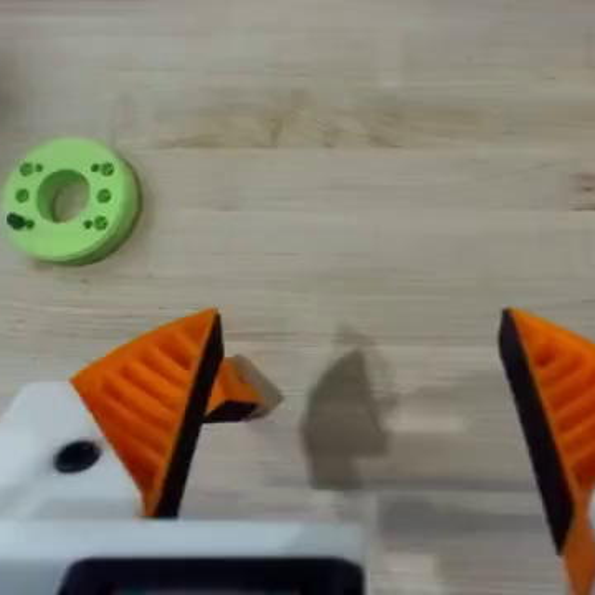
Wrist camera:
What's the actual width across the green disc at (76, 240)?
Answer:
about 9.2 cm
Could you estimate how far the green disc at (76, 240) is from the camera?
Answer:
about 39.9 cm
